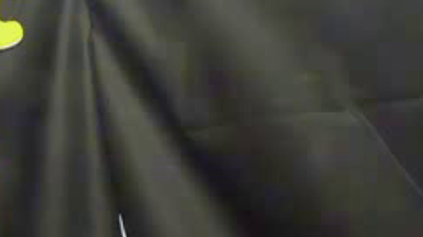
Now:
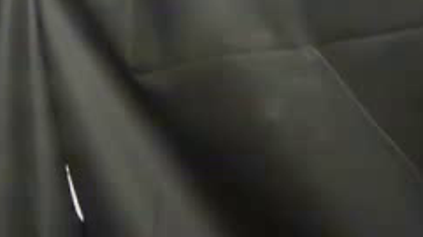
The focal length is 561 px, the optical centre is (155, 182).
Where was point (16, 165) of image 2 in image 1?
[72, 212]
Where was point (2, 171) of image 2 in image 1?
[58, 220]
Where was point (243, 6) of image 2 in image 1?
[291, 65]
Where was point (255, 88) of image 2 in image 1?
[302, 146]
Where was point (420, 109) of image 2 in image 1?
out of view
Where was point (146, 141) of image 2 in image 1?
[197, 192]
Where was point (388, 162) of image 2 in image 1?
out of view
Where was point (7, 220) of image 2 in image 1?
out of view
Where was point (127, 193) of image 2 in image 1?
out of view
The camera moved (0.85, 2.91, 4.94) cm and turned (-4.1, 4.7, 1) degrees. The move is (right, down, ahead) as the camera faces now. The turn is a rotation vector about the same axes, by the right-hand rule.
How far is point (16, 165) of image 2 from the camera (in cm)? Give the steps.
Match in image 1: (72, 212)
Lens distortion: too large to triangulate
Estimated depth ≈ 106.0 cm
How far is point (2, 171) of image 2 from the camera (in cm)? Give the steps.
Match in image 1: (58, 220)
Lens distortion: too large to triangulate
Estimated depth ≈ 103.4 cm
